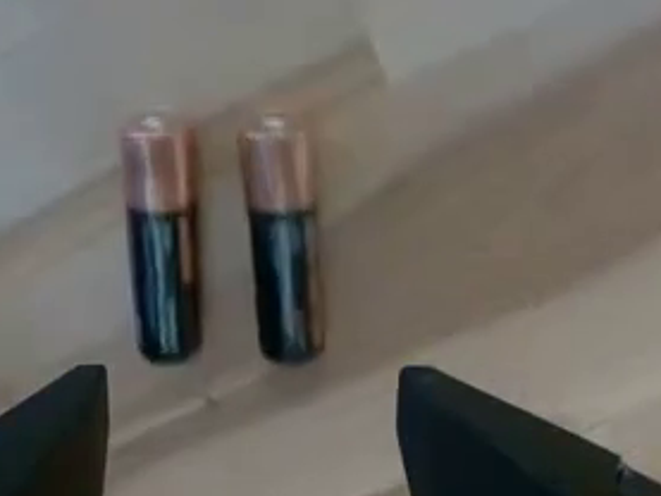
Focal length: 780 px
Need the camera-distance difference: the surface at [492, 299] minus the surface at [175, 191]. 3.0 centimeters
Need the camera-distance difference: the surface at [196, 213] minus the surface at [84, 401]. 6.8 centimeters
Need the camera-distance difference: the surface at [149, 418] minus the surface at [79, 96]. 3.0 centimeters
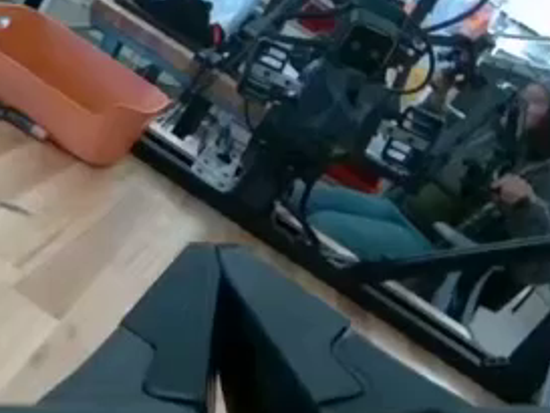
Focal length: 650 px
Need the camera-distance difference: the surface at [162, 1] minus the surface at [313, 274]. 113.4 centimeters
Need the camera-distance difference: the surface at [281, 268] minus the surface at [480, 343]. -13.1 centimeters
